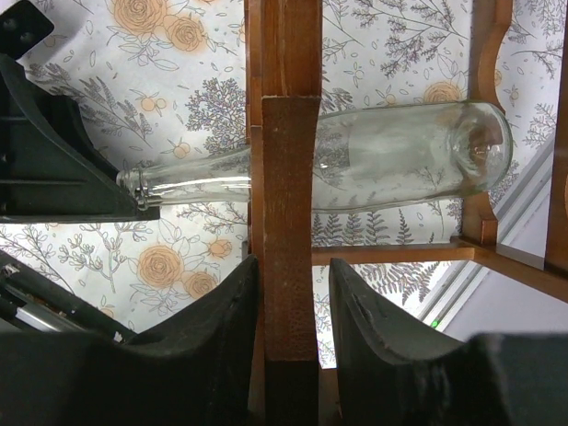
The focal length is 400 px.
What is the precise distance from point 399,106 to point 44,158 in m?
0.27

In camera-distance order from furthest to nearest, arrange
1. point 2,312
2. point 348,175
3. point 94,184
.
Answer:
1. point 2,312
2. point 348,175
3. point 94,184

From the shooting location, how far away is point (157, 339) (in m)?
0.07

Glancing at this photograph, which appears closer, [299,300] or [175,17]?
[299,300]

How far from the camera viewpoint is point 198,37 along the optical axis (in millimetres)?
343

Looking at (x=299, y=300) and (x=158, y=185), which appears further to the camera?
(x=158, y=185)

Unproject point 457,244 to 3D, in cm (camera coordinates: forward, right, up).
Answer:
(37.3, 16.6, -3.0)

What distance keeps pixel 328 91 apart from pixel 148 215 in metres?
0.19

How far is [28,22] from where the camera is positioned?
288 millimetres

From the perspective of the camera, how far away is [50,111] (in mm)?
312

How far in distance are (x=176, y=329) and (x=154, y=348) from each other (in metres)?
0.01

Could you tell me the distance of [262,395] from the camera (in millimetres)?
115

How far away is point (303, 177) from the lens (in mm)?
120

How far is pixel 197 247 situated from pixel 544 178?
35.9 cm

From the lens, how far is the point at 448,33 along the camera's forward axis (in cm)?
36.7

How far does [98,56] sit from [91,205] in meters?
0.15

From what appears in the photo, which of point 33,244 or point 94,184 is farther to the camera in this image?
point 33,244

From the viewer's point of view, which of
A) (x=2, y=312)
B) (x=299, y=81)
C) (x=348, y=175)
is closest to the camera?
(x=299, y=81)

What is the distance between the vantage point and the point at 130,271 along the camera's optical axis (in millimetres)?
362

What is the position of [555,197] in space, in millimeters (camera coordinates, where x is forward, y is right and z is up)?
(262, 185, 11)

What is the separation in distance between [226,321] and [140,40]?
1.055 feet

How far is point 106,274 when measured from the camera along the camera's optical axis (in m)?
0.36

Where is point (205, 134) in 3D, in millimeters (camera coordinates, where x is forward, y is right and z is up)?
(355, -69, 69)
